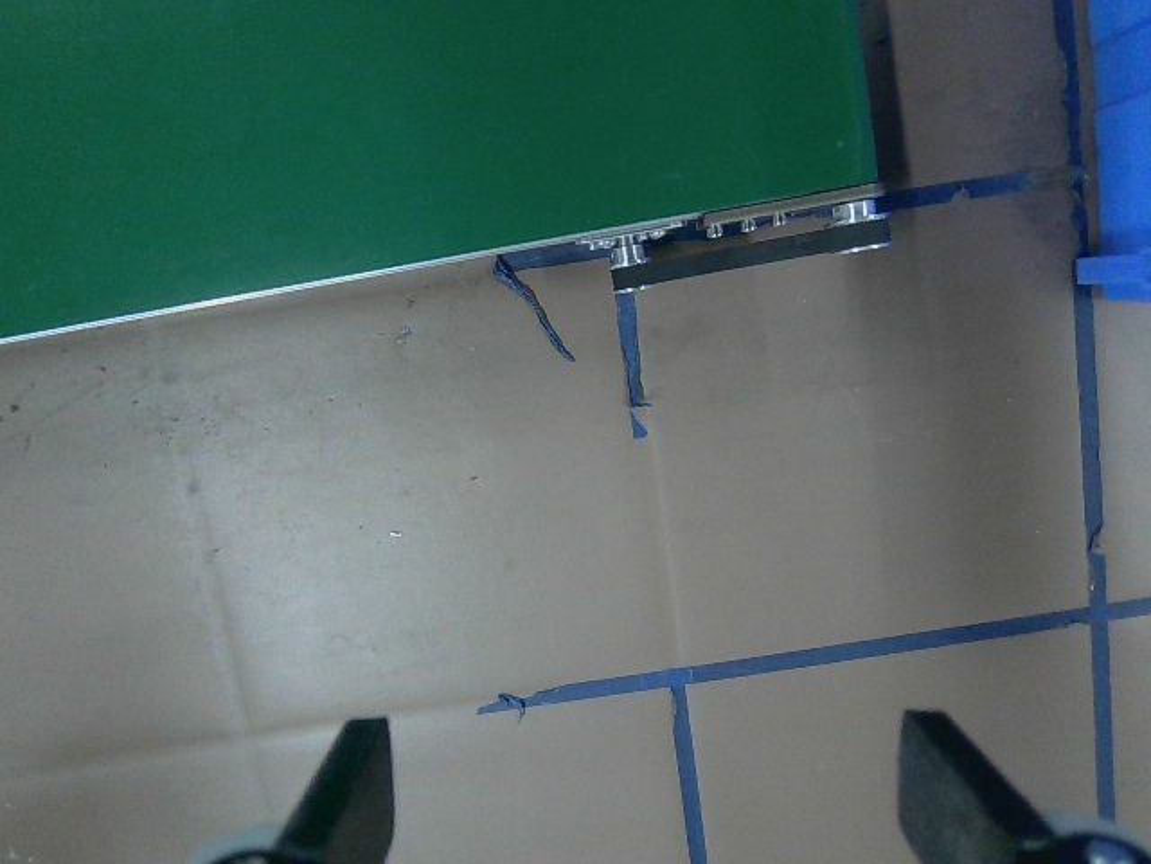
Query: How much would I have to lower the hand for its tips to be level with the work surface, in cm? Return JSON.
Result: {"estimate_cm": 29.3}
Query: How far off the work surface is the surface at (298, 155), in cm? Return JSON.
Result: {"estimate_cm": 7.0}
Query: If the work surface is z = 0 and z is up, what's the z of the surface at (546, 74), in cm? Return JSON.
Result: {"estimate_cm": 7.0}
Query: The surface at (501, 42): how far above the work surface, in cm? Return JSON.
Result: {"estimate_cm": 6.9}
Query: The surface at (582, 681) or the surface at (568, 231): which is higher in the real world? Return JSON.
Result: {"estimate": "surface at (568, 231)"}
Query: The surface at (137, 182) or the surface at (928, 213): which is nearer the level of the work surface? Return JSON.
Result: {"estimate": "surface at (928, 213)"}
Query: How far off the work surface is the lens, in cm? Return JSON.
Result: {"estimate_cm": 44.1}
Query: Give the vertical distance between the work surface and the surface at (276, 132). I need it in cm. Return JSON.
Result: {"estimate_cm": 7.0}
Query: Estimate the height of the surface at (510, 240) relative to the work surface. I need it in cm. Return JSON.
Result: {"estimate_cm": 7.2}
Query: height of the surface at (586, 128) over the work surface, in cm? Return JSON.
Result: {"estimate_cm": 7.0}
